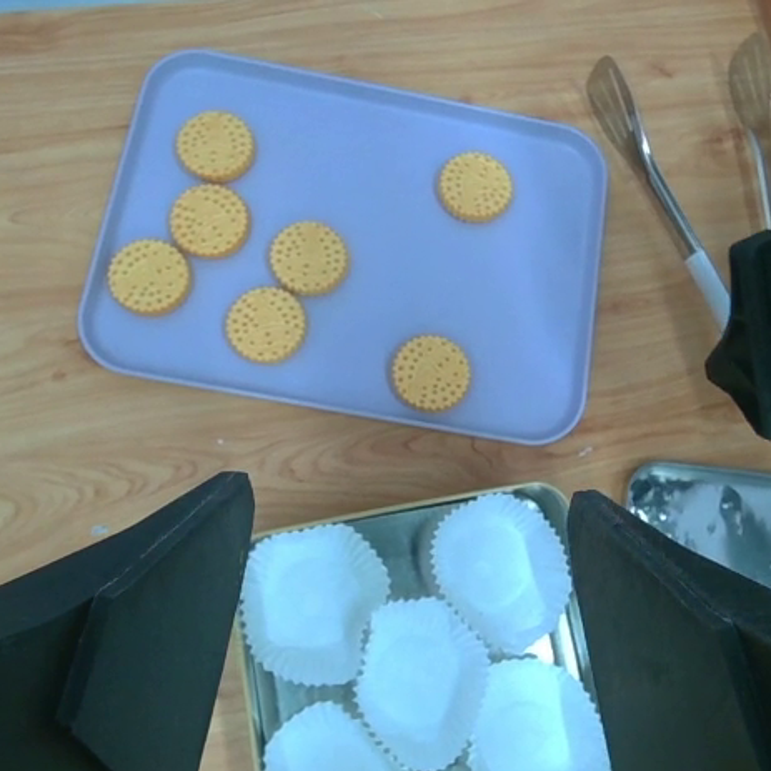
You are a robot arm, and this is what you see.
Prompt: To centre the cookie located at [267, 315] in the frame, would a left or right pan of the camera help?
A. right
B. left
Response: B

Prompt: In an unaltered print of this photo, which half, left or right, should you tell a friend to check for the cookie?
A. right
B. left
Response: B

